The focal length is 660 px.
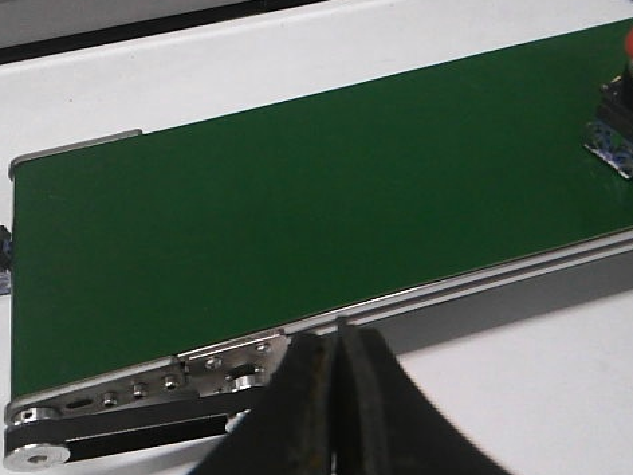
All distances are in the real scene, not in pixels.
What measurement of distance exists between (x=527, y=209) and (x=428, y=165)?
0.059m

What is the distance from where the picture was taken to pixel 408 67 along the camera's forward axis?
20.18 inches

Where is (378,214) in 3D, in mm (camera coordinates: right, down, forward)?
(33, -13, 351)

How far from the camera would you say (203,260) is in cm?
34.3

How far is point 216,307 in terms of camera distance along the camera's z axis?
0.326 m

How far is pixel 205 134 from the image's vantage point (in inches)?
15.55

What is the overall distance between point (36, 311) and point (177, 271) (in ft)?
0.232

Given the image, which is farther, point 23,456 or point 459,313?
point 459,313

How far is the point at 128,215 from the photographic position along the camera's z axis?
0.365 m

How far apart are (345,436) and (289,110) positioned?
316 mm

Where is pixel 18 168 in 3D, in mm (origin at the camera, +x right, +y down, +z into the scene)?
(-174, -40, 391)

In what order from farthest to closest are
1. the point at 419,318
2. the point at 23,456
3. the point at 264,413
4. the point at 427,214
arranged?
the point at 419,318, the point at 427,214, the point at 23,456, the point at 264,413

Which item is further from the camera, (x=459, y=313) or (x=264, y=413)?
(x=459, y=313)

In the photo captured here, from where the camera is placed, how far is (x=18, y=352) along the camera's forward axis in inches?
12.66

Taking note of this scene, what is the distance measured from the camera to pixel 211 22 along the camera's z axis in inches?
22.15

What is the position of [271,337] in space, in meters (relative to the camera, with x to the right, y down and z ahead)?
(-0.022, 0.048, 0.317)

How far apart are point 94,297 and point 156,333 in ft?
0.135

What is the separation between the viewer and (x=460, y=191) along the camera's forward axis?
1.164ft

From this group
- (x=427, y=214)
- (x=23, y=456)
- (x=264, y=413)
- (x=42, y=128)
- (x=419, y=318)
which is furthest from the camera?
(x=42, y=128)

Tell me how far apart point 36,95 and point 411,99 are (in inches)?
12.01

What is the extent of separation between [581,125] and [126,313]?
269mm

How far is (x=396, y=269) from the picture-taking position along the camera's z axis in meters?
0.330

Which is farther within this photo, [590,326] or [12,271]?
[590,326]
